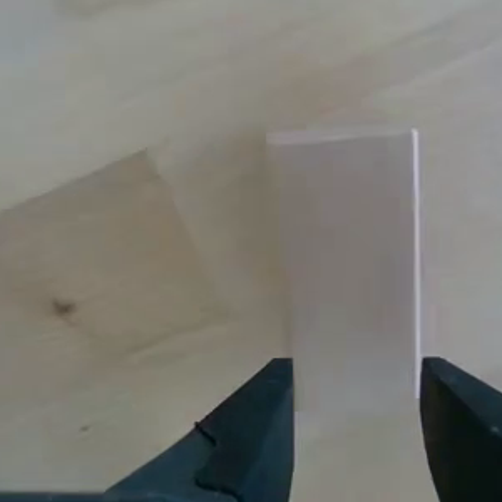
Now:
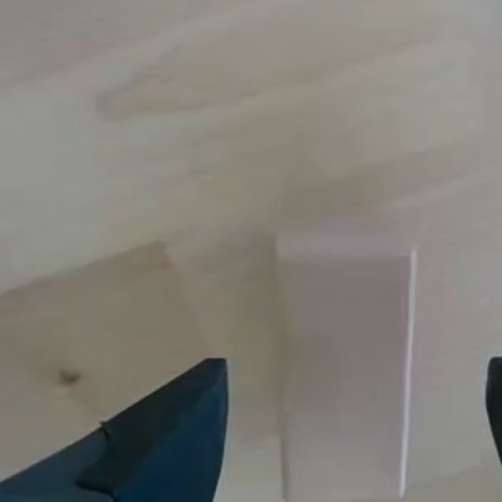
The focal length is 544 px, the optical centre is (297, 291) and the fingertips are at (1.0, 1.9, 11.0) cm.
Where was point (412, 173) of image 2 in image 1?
[407, 56]
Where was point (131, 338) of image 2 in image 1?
[123, 260]
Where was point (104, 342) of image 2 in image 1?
[95, 266]
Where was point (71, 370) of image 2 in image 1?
[64, 299]
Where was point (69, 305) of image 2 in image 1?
[55, 229]
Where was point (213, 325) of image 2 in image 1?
[208, 238]
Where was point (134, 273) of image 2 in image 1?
[120, 188]
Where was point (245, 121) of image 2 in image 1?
[223, 9]
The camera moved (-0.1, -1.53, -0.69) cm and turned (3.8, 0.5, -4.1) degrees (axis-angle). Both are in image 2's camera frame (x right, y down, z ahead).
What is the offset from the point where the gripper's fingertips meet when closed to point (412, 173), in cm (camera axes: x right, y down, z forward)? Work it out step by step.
Same point in image 1: (407, 56)
Lens distortion: small
Corrected for the turn = (407, 56) rotated by (-3.8, -0.5, 4.1) degrees = (414, 106)
Disparity in y = 106 - 173 = -67 px
Pixels from centre = 106 - 291 = -185 px
Depth = (focal length × move down - pixels from centre × move ahead) / disparity = (544 × (-1.53) - (-185) × (-0.69)) / (-67) = (-832.32 - 127.65) / (-67) = -959.97 / (-67) = 14.3 cm
Right of the camera = (x - centre x) × depth / focal length = (412 - 297) × 14.3 / 544 = 3.0 cm
Down from the camera = (y - centre y) × depth / focal length = (173 - 291) × 14.3 / 544 = -3.1 cm
From the fingertips = (right, down, depth) - fingertips = (3.0, -3.1, 14.3) - (1.0, 1.9, 11.0) = (2.0, -5.0, 3.3) cm
Between the fingers? no
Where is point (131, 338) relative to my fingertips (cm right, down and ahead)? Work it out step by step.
Same point in image 1: (123, 260)
Lens distortion: small
Corrected for the turn = (123, 260) rotated by (-3.8, -0.5, 4.1) degrees = (120, 284)
Disparity in y = 284 - 338 = -54 px
Pixels from centre = 284 - 291 = -7 px
Depth = (focal length × move down - pixels from centre × move ahead) / disparity = (544 × (-1.53) - (-7) × (-0.69)) / (-54) = (-832.32 - 4.83) / (-54) = -837.15 / (-54) = 15.5 cm
Right of the camera = (x - centre x) × depth / focal length = (131 - 297) × 15.5 / 544 = -4.7 cm
Down from the camera = (y - centre y) × depth / focal length = (338 - 291) × 15.5 / 544 = 1.3 cm
From the fingertips = (right, down, depth) - fingertips = (-4.7, 1.3, 15.5) - (1.0, 1.9, 11.0) = (-5.7, -0.6, 4.5) cm
Between the fingers? no
